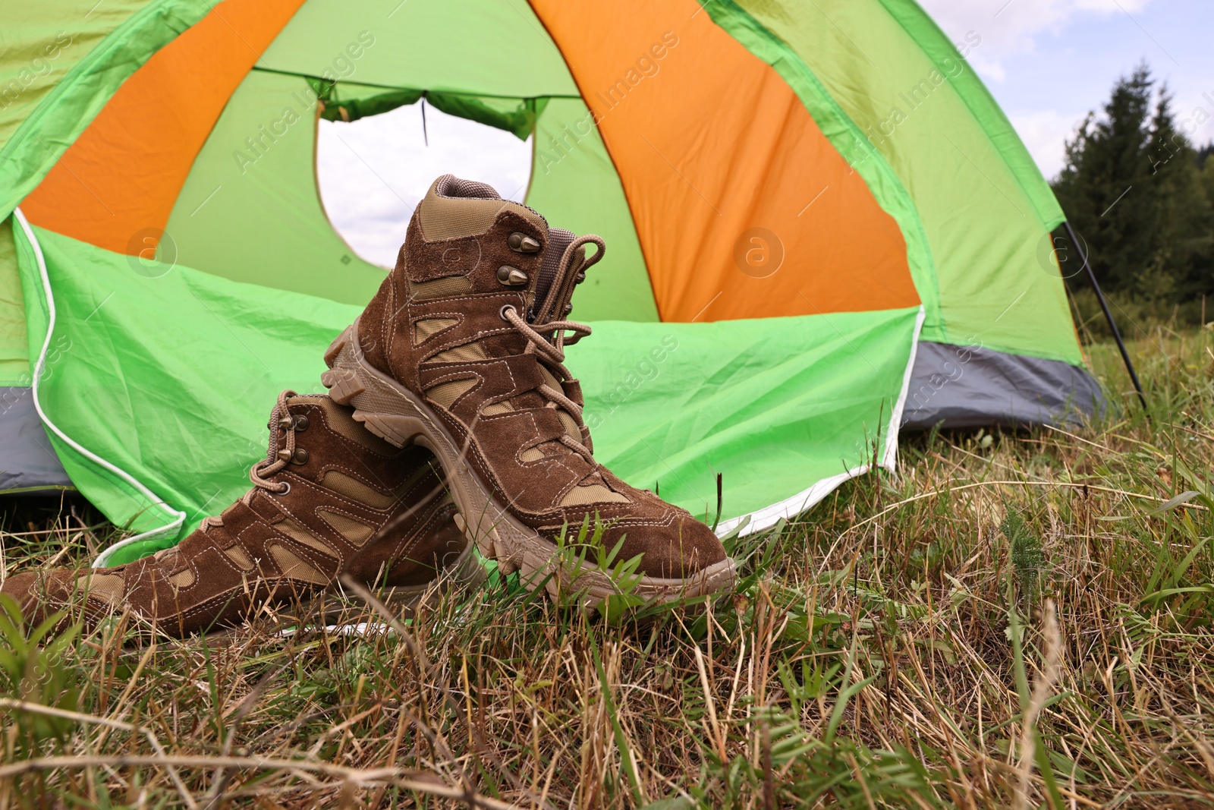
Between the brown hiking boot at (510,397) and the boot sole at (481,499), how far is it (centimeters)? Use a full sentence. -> A string stretched from the boot sole at (481,499) to the brown hiking boot at (510,397) would measure 6.5 centimetres.
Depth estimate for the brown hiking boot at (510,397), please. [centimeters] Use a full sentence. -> The brown hiking boot at (510,397) has a depth from the camera of 54.4 centimetres.
